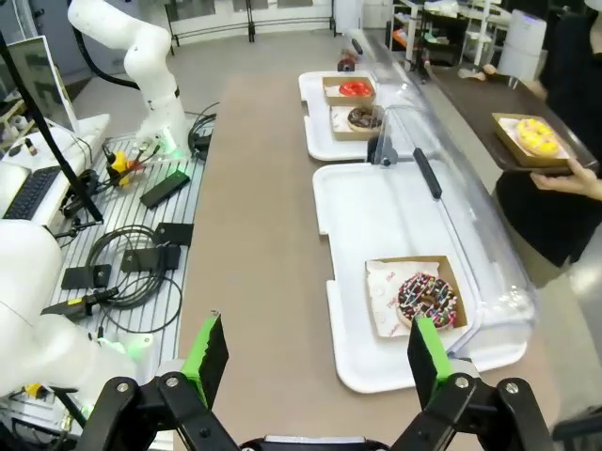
how far is it point (181, 245) to point (264, 33)
I need it in cm. Tell me briefly. The straight-line distance between point (181, 245) and point (264, 33) is 419.3 centimetres.
Depth of point (264, 33) from the viewer? I need it in cm. Use a full sentence. From the look of it, point (264, 33) is 399.5 centimetres from the camera.
Find the distance between point (247, 256) and the camera. I need it in cm. Use a full sentence. From where the picture was taken, point (247, 256) is about 59.8 centimetres away.
Find the depth of point (226, 38). I need it in cm. Tell me briefly. The camera is separated from point (226, 38) by 397.9 centimetres.
distance point (226, 38) and point (247, 256)
I need it in cm. Tell me briefly. Between point (226, 38) and point (247, 256), the distance is 440.5 centimetres.
depth from camera for point (357, 372)
I need it in cm. Tell me briefly. The distance from the camera to point (357, 372) is 44.5 centimetres.
What distance is point (118, 290) from the camera at? I need it in cm. Tell me briefly. The range from the camera to point (118, 290) is 69.7 centimetres.
how far is point (118, 290) from point (336, 80) in real life
I need it in cm. Use a full sentence. Point (118, 290) lies at a distance from point (336, 80) of about 84.6 centimetres.
